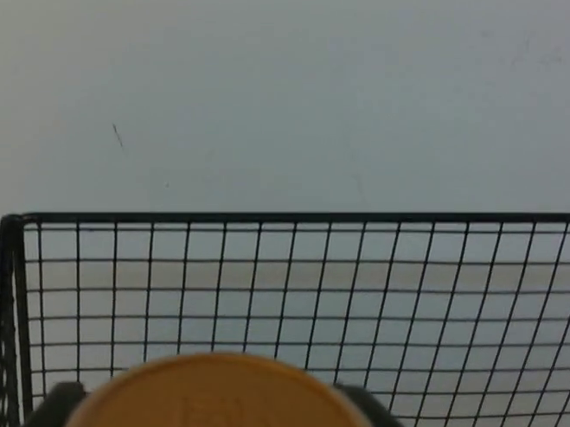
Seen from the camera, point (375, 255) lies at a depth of 411 millimetres.
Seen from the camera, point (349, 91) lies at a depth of 360 millimetres.
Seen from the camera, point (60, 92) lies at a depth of 328 millimetres.
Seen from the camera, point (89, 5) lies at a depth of 313 millimetres.
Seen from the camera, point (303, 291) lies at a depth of 412 millimetres.
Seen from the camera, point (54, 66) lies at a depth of 321 millimetres.
